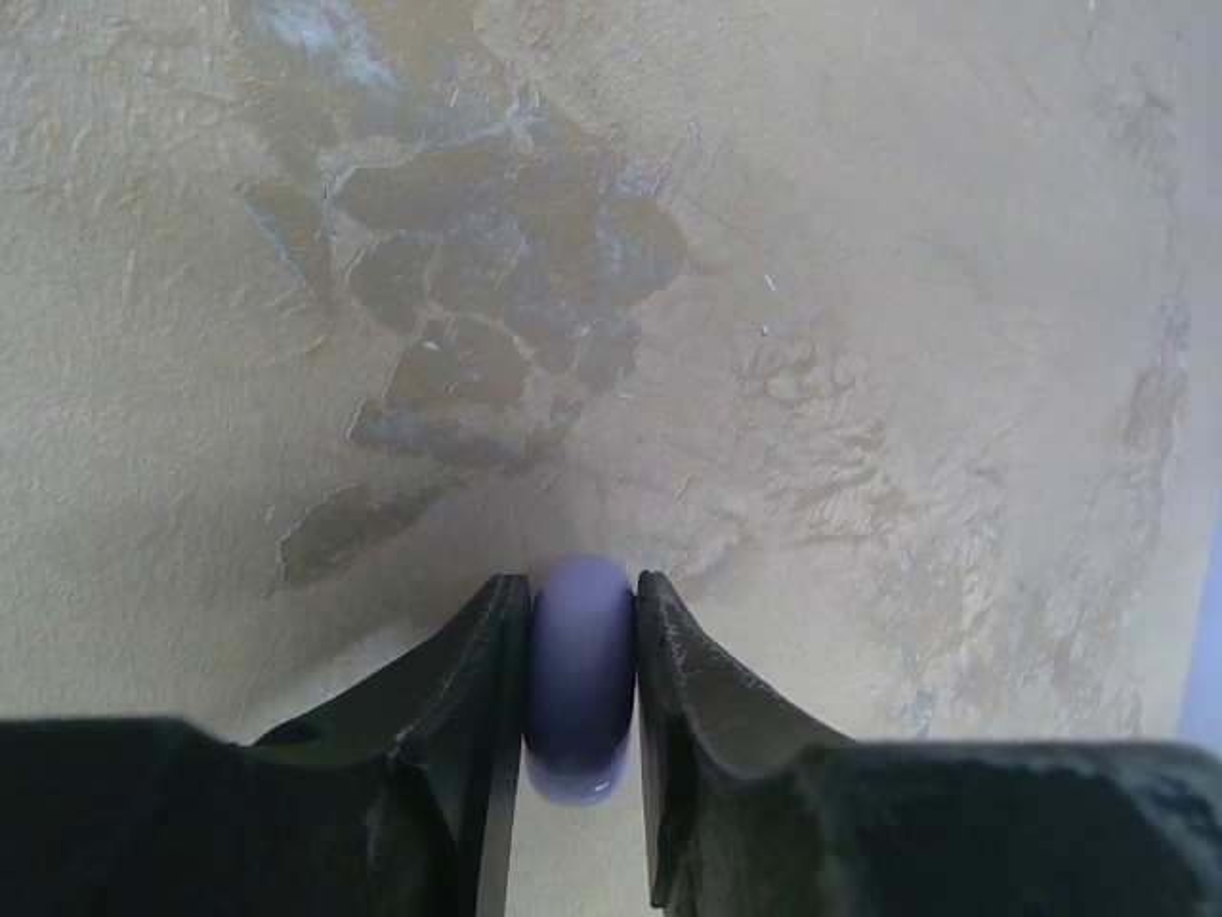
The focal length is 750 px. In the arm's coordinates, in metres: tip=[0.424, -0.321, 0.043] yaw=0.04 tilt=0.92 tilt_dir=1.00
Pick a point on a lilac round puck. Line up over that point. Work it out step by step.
Lilac round puck: at (583, 625)
Going straight down, the gripper lands at: (520, 565)
Error right in the image: about -0.015 m (as if seen from straight overhead; perspective puts the point's pixel right of the landing spot)
Error up in the image: about 0.002 m
Image right, in the arm's axes = (cos(yaw), sin(yaw)) = (cos(0.04), sin(0.04)) = (0.999, 0.040)
Image up, in the arm's axes = (-sin(yaw), cos(yaw)) = (-0.040, 0.999)
Move = error right * image right + error up * image up = -0.015 * (0.999, 0.040) + 0.002 * (-0.040, 0.999) = (-0.015, 0.001) m
New position = tip + move = (0.424, -0.321) + (-0.015, 0.001) = (0.409, -0.320) m
Length of the move = sqrt((-0.015)^2 + 0.001^2) = 0.015 m
Already lined up (within 0.02 m)? 0.015 < 0.02, so yes
